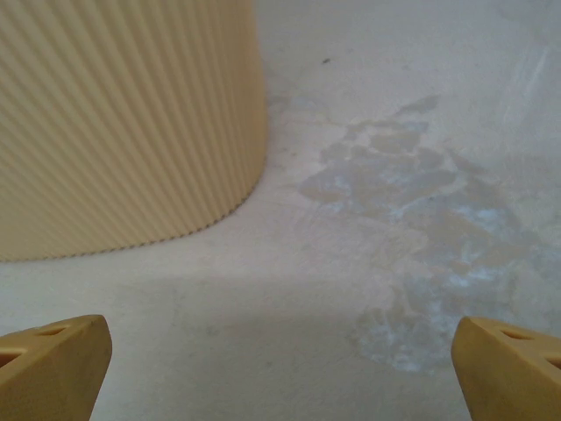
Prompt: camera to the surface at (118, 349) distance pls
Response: Close to 14.4 cm.

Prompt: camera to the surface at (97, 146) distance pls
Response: Close to 12.6 cm.

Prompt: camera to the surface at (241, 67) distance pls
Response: Close to 14.0 cm.

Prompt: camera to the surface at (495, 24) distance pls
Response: Close to 27.4 cm.

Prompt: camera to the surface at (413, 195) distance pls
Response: Close to 17.6 cm.

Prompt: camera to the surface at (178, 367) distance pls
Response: Close to 13.7 cm.

